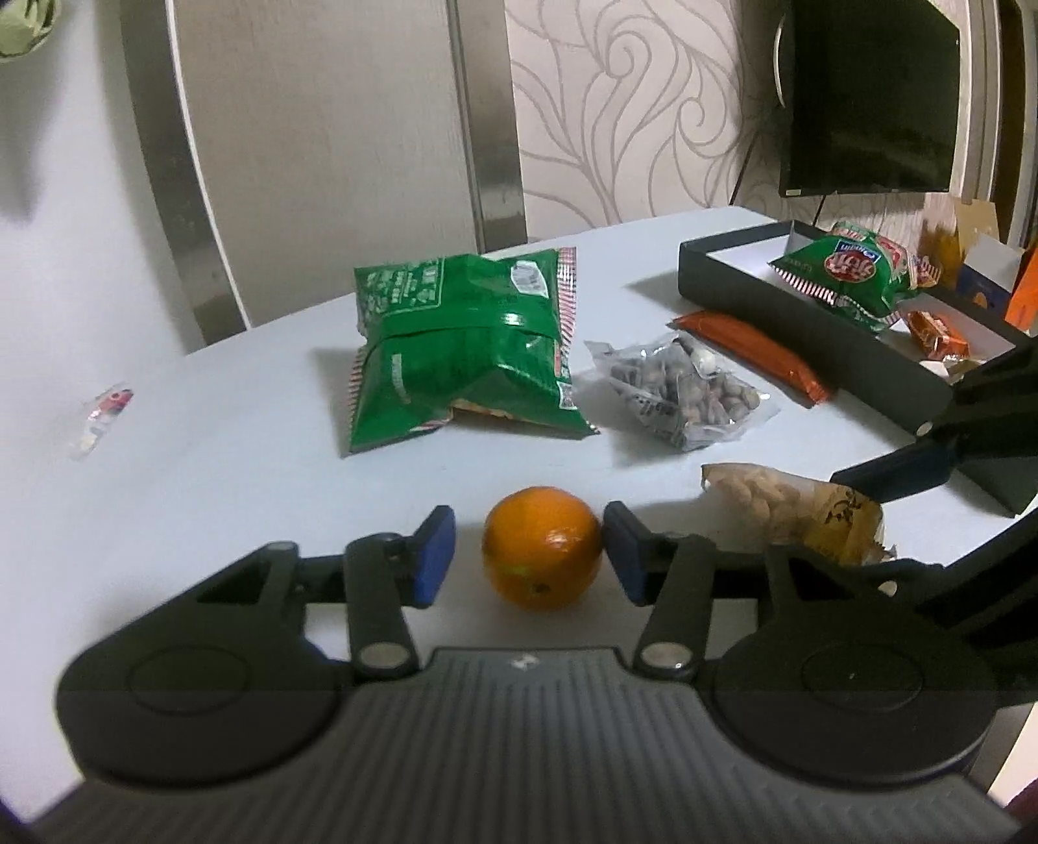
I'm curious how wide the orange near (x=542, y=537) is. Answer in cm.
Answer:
about 3.6 cm
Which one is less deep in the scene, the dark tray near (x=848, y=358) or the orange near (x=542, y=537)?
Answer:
the orange
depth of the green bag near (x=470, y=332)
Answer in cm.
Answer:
about 21.8 cm
